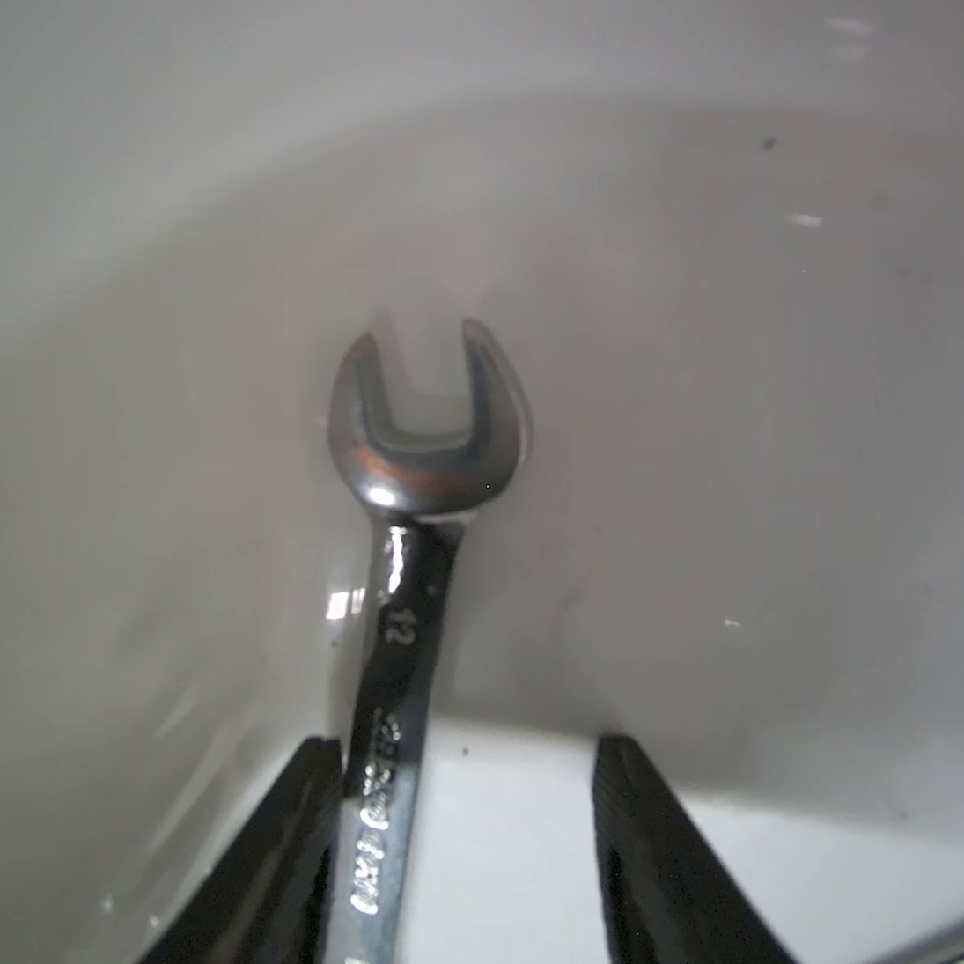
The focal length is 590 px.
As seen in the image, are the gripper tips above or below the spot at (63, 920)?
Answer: above
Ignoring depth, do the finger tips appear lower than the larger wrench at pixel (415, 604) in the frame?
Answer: yes
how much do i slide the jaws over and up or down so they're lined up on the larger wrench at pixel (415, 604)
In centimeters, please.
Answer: 1cm left, 3cm up
